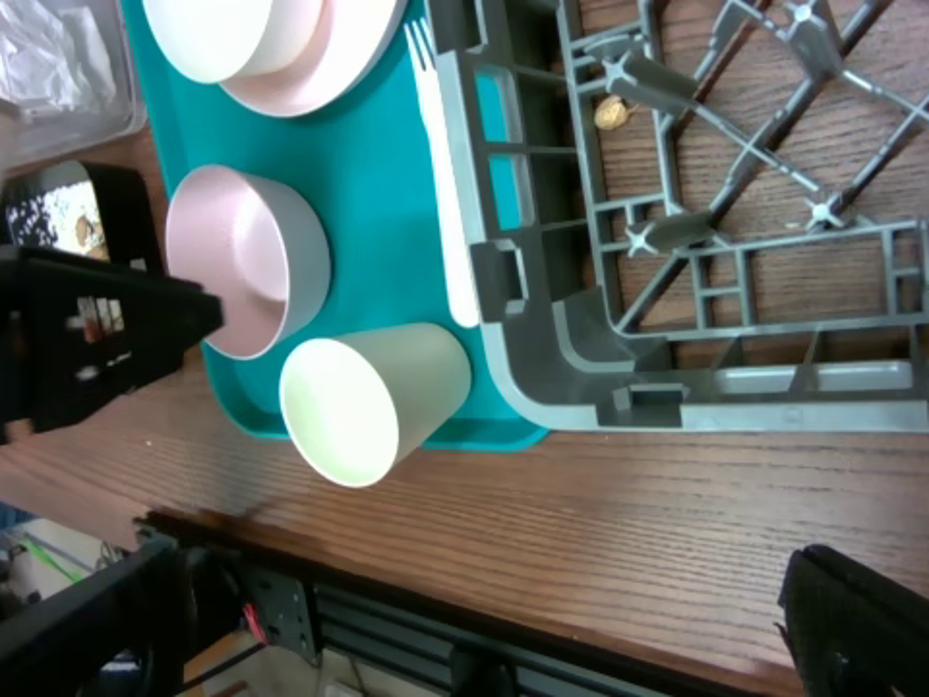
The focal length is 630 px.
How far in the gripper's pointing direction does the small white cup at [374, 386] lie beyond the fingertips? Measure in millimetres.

The approach-axis offset between the TCP and the small white cup at [374, 386] is 185 mm.

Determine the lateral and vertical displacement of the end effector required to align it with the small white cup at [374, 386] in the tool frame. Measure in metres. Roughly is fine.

The alignment correction needed for the small white cup at [374, 386] in the gripper frame is 0.05 m left and 0.07 m down.

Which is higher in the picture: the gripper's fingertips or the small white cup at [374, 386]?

The small white cup at [374, 386] is higher in the picture.

